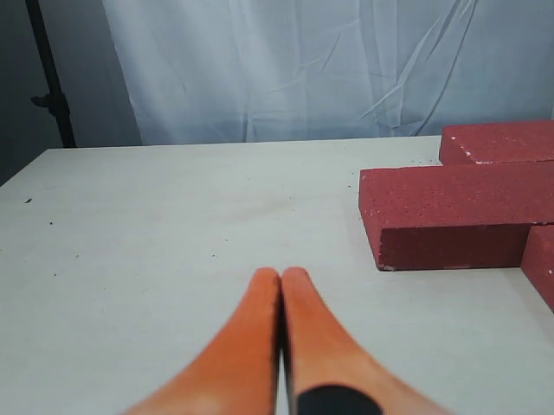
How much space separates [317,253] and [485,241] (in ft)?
0.518

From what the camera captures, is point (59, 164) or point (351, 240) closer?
point (351, 240)

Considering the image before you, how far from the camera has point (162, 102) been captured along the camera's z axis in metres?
0.717

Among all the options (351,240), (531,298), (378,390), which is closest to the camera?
(378,390)

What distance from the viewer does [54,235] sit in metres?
0.493

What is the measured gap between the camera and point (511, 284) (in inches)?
15.38

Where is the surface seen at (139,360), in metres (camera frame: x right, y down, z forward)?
(-0.106, 0.135, 0.336)

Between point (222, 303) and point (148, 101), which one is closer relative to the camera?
point (222, 303)

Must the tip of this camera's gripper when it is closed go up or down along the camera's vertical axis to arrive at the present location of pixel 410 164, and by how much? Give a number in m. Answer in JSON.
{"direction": "up", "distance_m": 0.065}

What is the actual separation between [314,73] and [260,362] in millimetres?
656

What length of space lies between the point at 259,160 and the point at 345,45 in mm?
227

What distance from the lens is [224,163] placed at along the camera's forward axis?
0.638 metres

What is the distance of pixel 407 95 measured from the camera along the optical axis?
27.72 inches

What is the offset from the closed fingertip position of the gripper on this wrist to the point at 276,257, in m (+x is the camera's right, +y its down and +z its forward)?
(-0.001, 0.039, 0.320)

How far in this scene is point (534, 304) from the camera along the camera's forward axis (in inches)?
14.51

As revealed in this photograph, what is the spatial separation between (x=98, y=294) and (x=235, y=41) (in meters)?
0.433

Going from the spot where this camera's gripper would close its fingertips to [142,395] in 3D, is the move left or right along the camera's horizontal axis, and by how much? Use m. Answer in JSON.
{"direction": "left", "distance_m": 0.097}

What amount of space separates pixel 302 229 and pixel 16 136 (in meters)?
0.581

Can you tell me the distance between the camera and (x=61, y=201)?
563 mm

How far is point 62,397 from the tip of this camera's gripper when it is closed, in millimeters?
275

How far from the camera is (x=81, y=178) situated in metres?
0.615

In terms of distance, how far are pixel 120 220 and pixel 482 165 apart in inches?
16.75

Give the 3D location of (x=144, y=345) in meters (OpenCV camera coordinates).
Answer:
(-0.107, 0.128, 0.349)

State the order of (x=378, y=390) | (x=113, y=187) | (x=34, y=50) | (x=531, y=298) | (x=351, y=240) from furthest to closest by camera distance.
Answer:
(x=34, y=50)
(x=113, y=187)
(x=351, y=240)
(x=531, y=298)
(x=378, y=390)

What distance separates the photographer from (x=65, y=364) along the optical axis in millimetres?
337

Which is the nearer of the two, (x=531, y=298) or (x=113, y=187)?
(x=531, y=298)

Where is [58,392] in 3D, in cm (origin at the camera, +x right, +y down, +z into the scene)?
(-15.9, 15.0, 31.5)
